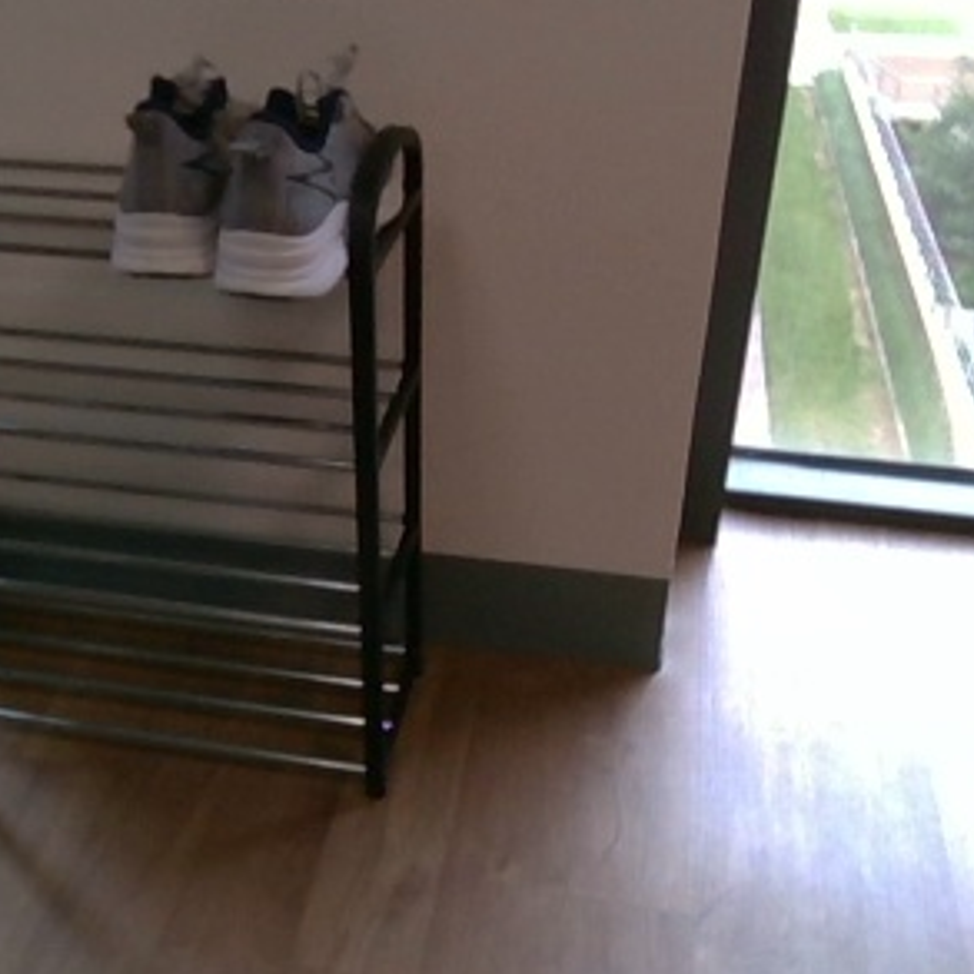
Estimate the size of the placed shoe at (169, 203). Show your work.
Actual span ~ 14.4 cm
Opposite edges: (161, 274), (186, 72)
Apparent span = sqrt((186 - 161)**2 + (274 - 72)**2) = 204 px
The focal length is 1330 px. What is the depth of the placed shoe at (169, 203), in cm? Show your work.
Distance from the camera = focal length * actual span / apparent span = 1330 * 14.4 / 204 = 93.9 cm
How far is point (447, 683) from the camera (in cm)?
129.3
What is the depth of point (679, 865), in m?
1.104
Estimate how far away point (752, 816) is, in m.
1.151
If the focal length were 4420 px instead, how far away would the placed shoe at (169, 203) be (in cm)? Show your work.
Distance from the camera = focal length * actual span / apparent span = 4420 * 14.4 / 204 = 312.0 cm
